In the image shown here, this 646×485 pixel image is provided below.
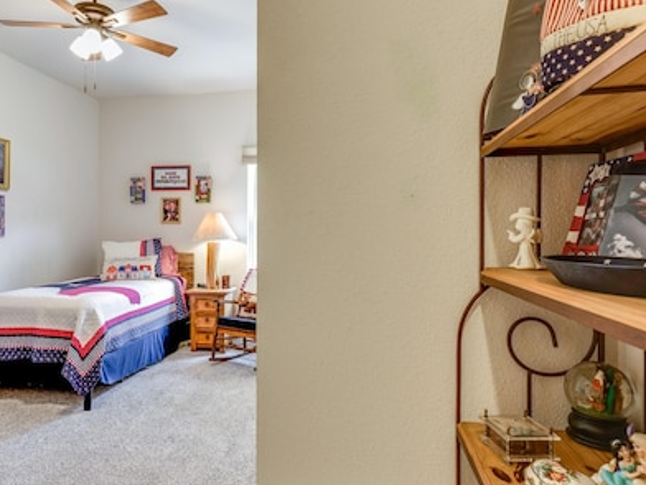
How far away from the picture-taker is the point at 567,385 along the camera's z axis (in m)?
0.97

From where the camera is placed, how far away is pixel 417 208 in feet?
3.43

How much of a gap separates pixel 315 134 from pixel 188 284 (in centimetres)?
427

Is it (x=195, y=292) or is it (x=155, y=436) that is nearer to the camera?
(x=155, y=436)

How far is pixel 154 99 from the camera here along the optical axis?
5.09m

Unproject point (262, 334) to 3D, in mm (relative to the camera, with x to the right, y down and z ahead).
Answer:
(-148, 214, 1091)

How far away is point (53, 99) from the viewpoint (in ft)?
14.3

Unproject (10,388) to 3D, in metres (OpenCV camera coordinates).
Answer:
(-2.43, 1.14, 3.34)

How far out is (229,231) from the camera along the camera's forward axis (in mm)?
4820

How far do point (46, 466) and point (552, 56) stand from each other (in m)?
2.74

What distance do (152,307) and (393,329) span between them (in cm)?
329

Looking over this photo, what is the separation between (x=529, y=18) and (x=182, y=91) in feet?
15.3

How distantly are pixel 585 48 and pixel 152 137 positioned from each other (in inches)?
202

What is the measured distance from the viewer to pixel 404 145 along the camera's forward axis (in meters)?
1.04

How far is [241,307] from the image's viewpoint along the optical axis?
14.2 feet

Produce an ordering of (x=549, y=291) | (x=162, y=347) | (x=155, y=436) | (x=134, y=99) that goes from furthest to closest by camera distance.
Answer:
(x=134, y=99) > (x=162, y=347) > (x=155, y=436) > (x=549, y=291)

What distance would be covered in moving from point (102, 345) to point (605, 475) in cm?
300

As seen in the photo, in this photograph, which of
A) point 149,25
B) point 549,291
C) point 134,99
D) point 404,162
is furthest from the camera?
point 134,99

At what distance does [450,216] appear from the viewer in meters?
1.05

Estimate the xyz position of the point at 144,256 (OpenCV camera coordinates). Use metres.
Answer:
(-1.90, 0.15, 4.69)

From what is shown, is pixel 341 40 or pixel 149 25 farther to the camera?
pixel 149 25

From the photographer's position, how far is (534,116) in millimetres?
676

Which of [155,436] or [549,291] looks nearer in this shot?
[549,291]
